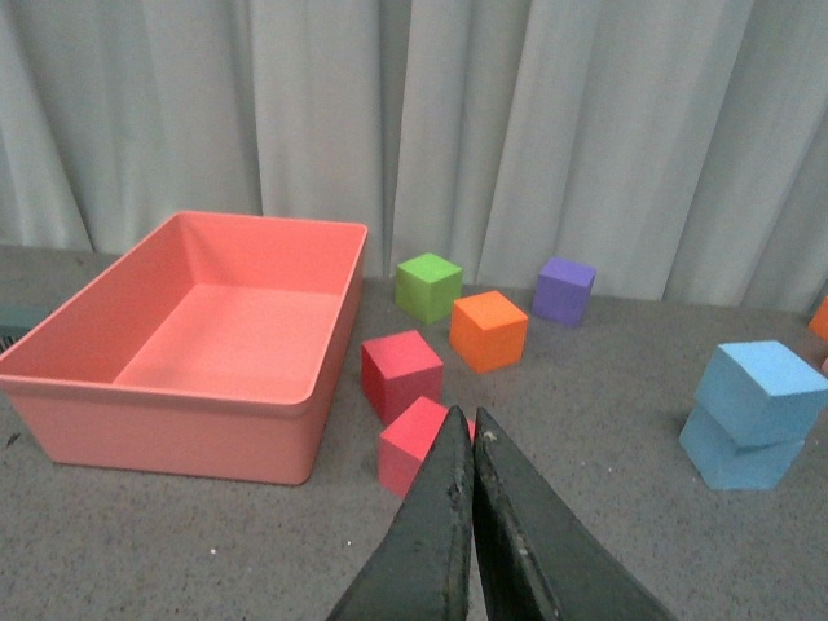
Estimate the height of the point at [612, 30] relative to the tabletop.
It's 33.0 centimeters up.
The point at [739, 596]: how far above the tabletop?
It's 0.0 centimeters up.
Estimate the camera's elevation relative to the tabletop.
It's 34.9 centimeters up.
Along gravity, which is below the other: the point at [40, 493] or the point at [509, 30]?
It's the point at [40, 493].
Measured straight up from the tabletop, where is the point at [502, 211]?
It's 11.5 centimeters up.
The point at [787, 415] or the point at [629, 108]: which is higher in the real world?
The point at [629, 108] is higher.
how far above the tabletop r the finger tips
The drop is 28.0 centimeters.
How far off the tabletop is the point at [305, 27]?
It's 31.2 centimeters up.
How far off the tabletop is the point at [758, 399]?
Its height is 10.9 centimeters.
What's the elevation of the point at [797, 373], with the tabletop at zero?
Its height is 12.1 centimeters.
